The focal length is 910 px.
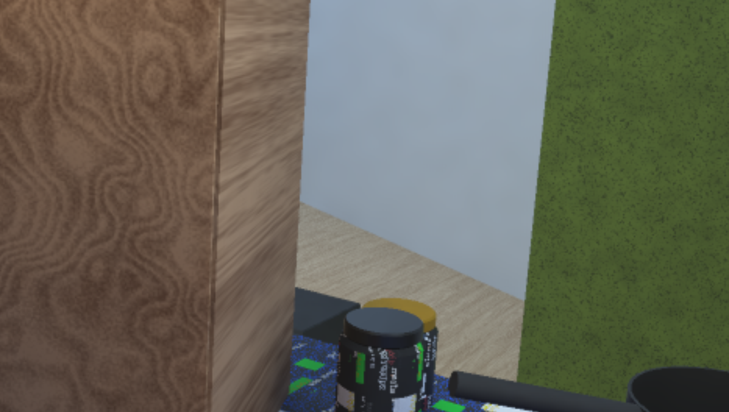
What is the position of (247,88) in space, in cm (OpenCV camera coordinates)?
(-9.0, -9.1, 69.7)

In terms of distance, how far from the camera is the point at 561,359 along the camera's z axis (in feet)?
7.874

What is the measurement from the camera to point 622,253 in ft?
7.471

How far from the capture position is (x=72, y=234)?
0.664m

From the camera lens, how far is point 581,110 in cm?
226.9

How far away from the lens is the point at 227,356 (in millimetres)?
715

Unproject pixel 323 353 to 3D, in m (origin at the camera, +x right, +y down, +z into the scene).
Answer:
(-0.050, 0.179, 1.114)

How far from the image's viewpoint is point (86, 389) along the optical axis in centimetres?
68.9

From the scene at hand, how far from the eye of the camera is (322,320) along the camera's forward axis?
286.5 centimetres

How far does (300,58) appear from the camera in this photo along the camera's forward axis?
2.910 feet

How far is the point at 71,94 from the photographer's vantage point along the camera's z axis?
25.26 inches

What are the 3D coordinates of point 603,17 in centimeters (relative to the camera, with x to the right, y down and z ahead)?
(57.1, -45.1, 220.7)
